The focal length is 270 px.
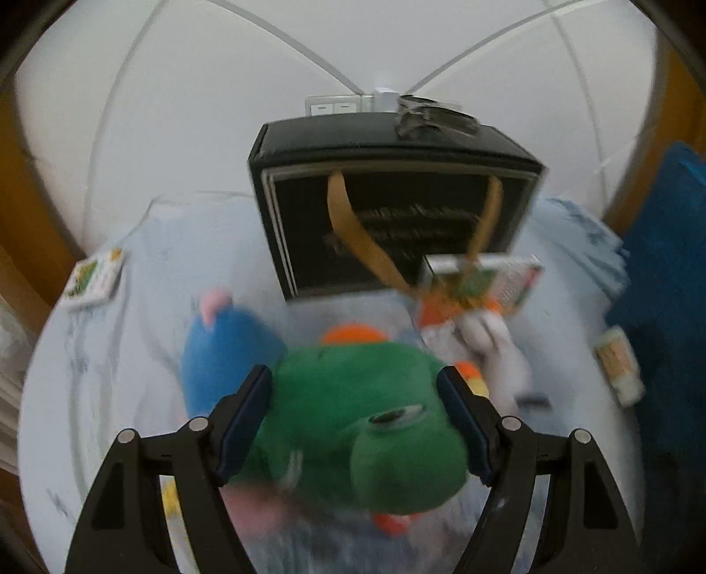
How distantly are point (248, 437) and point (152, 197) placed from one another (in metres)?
0.513

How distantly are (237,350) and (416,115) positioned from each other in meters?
0.239

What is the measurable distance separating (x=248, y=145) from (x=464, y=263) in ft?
1.187

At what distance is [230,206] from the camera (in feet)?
1.417

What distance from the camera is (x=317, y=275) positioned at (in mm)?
271

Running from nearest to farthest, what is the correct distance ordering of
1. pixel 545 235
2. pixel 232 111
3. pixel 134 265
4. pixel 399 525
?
1. pixel 399 525
2. pixel 232 111
3. pixel 134 265
4. pixel 545 235

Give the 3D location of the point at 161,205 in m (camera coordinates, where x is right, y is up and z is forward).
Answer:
(-0.361, 0.177, 0.403)

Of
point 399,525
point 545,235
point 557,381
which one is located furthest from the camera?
point 545,235

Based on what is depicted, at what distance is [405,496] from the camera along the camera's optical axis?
78 mm

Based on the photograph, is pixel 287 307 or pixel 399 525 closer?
pixel 399 525

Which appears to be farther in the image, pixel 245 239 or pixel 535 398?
pixel 245 239

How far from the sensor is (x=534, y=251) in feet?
1.238

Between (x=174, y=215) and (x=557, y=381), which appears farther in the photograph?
(x=174, y=215)

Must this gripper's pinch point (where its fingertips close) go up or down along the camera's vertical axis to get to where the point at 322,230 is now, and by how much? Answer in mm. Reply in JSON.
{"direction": "up", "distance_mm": 92}

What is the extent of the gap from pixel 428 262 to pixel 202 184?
402 millimetres

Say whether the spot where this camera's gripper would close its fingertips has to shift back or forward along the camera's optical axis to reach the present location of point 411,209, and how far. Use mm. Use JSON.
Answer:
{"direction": "forward", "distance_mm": 83}

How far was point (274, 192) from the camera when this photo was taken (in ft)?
0.611

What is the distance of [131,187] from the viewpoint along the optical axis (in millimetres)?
354

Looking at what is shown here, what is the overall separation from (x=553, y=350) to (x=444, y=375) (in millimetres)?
277

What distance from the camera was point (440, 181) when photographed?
0.637 ft

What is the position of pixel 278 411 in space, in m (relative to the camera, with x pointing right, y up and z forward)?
(-0.032, -0.049, 0.109)

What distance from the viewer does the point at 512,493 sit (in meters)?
0.045

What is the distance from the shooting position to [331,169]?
0.178 metres

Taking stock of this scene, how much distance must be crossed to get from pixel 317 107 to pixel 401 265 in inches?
10.69

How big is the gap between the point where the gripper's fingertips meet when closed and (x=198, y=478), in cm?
9.0

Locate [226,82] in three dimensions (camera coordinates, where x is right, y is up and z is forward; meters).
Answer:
(-0.179, 0.309, 0.267)

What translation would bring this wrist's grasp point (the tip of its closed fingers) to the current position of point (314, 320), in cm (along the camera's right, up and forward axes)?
(-4.0, 1.1, 17.0)
